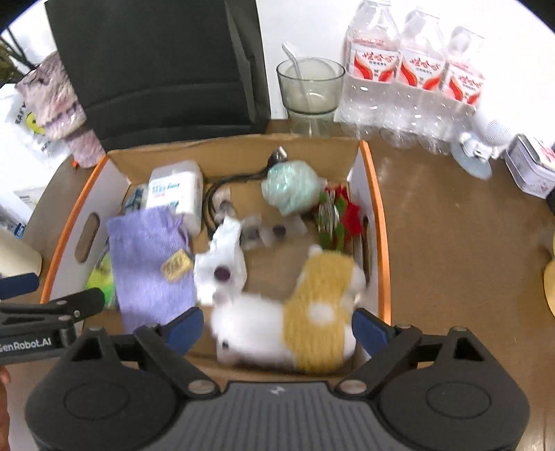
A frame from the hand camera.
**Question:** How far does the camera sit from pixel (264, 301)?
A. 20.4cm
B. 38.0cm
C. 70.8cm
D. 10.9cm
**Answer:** A

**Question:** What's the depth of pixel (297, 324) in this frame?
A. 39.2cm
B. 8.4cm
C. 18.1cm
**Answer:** C

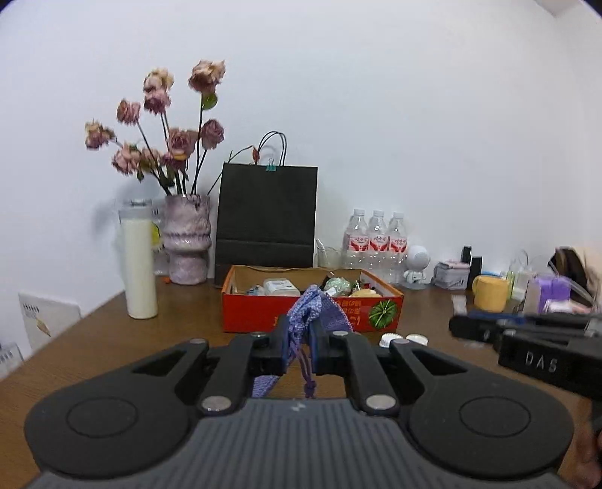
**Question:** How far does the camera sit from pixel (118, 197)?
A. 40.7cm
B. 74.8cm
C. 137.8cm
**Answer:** B

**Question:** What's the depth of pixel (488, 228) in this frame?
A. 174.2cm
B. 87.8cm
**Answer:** B

